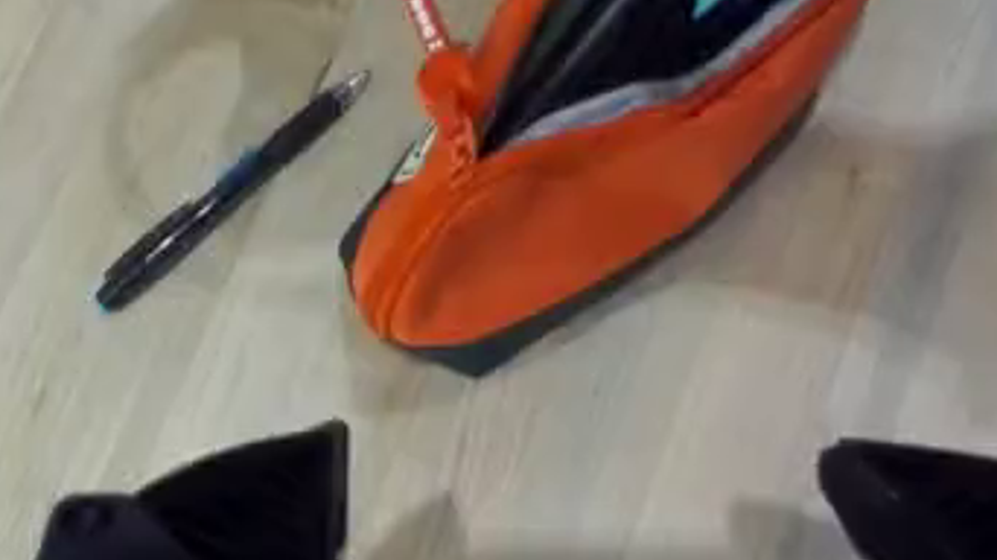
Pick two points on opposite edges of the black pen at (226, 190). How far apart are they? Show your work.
Real size ≈ 14.5 cm
Endpoints: (99, 303), (364, 70)
Size in pixels = √((364 − 99)² + (303 − 70)²) = 353 px
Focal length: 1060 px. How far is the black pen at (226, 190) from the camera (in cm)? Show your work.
Distance = focal length × real size ÷ size in pixels = 1060 × 14.5 ÷ 353 = 43.5 cm
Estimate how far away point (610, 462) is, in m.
0.381
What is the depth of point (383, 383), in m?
0.407
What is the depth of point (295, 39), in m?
0.454
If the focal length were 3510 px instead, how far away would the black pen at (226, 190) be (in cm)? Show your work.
Distance = focal length × real size ÷ size in pixels = 3510 × 14.5 ÷ 353 = 144.2 cm
